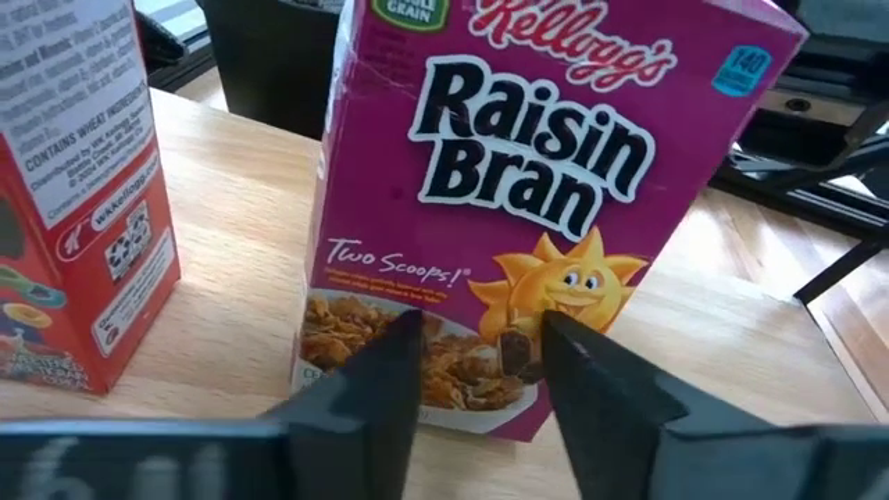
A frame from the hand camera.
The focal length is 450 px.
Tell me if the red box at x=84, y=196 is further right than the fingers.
no

